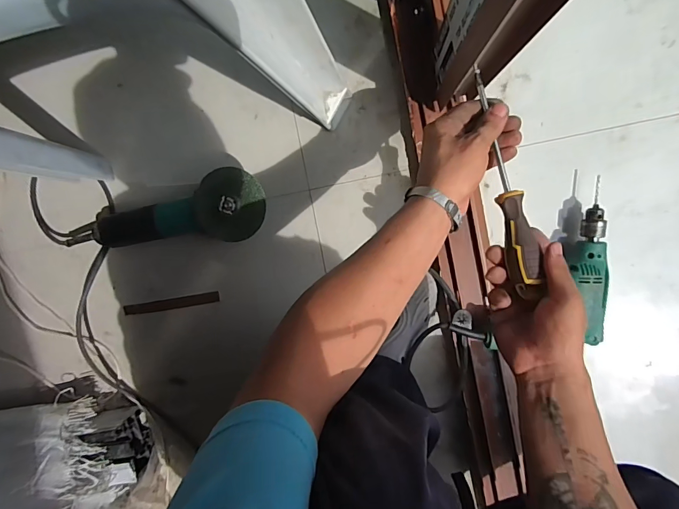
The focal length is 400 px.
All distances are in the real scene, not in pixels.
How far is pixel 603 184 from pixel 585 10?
23.4cm

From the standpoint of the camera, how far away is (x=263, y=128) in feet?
1.979

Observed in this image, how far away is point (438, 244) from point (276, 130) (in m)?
0.350

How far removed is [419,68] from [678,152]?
14.46 inches

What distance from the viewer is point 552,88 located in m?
0.552

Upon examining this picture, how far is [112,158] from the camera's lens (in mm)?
639

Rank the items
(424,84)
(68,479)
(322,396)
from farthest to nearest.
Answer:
(68,479) → (424,84) → (322,396)

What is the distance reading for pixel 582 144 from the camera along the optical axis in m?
0.559

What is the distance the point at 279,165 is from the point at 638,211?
0.525 m

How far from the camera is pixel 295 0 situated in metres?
0.310

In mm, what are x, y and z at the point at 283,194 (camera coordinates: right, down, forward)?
(-86, -93, 612)

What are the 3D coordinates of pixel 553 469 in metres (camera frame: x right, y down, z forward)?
(0.179, 0.180, 0.332)

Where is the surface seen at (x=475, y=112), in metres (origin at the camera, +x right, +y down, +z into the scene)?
(0.135, -0.141, 0.395)

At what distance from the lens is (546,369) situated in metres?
0.353

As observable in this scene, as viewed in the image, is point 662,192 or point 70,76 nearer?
point 662,192

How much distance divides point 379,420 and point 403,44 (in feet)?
1.586

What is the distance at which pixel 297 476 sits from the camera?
0.224 m

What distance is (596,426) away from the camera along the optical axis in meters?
0.334

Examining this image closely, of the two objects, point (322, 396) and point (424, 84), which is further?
point (424, 84)

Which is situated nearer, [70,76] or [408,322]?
[408,322]

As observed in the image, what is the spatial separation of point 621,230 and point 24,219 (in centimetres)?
93.5

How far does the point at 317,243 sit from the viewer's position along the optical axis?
616mm

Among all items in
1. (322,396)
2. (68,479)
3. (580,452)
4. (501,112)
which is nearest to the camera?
(322,396)
